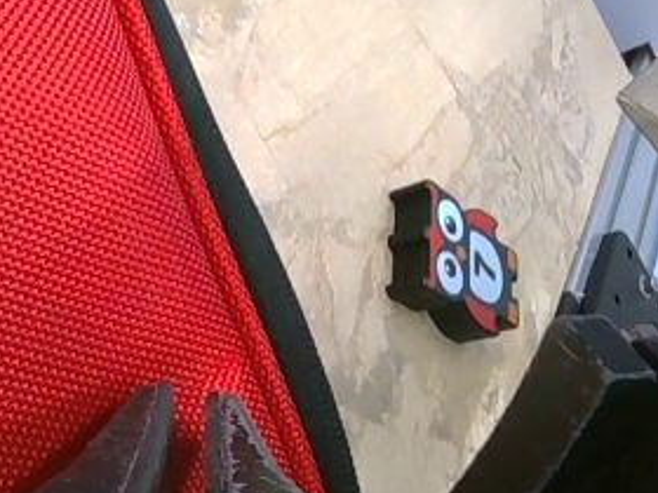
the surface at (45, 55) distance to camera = 0.140 m
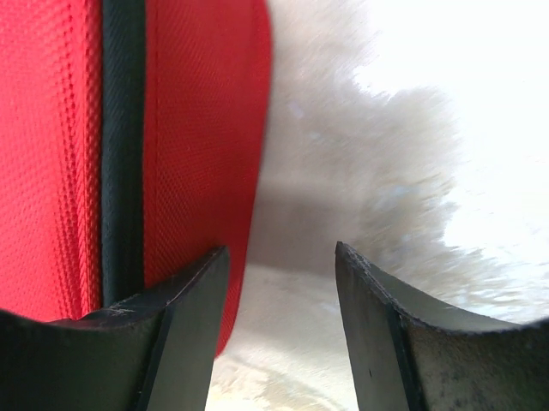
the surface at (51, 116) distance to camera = 0.093 m
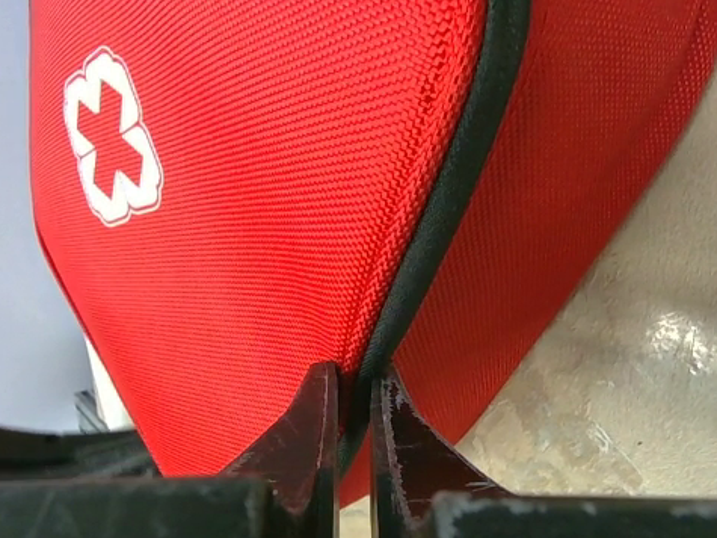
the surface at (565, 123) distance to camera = 0.120 m
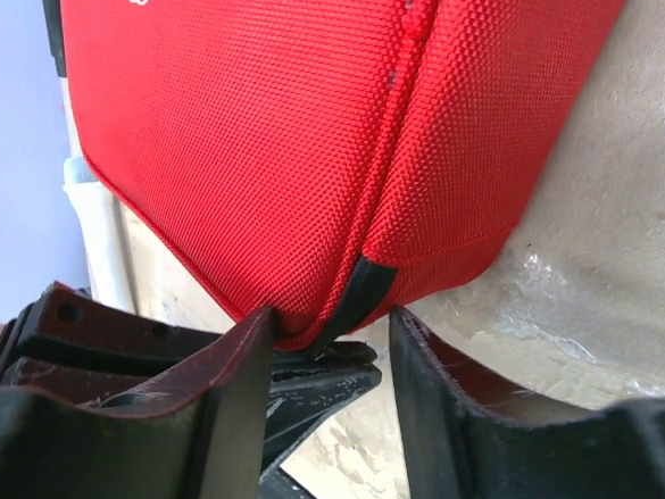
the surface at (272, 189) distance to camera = 0.130 m
